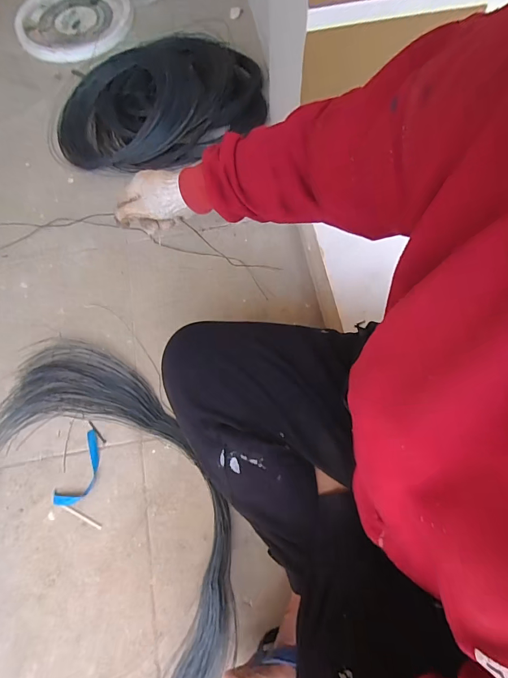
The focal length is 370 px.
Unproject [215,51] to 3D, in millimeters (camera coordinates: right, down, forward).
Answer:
(-84, -617, 793)

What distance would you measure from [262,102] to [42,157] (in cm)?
49.3

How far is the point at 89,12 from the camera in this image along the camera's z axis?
880mm

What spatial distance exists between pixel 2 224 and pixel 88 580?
67.4 centimetres

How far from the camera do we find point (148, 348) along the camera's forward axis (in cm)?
66.2

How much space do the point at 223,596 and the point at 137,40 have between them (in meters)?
1.13

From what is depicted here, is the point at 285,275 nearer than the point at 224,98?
Yes

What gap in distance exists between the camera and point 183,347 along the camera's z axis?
1.495ft

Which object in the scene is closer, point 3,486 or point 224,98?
point 3,486

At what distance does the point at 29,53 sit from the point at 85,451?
929mm

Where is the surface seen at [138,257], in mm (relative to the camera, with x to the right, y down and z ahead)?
(-221, -154, 703)

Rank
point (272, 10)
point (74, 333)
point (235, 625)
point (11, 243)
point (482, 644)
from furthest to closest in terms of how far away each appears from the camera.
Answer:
point (11, 243), point (74, 333), point (235, 625), point (272, 10), point (482, 644)

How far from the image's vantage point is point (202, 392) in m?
0.43

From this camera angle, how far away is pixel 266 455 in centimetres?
44.6

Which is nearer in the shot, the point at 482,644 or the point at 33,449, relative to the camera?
the point at 482,644

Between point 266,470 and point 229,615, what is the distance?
0.24 m

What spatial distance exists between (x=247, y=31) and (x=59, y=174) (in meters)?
0.60

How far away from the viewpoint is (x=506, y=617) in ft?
0.66

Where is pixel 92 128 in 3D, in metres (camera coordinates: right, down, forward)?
(-0.335, -0.437, 0.767)

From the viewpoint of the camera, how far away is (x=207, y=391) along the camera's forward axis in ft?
1.40

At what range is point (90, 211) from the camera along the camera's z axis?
0.73 m

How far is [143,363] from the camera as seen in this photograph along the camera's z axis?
65.2 centimetres

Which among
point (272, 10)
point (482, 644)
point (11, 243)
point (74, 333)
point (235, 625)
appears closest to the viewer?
point (482, 644)
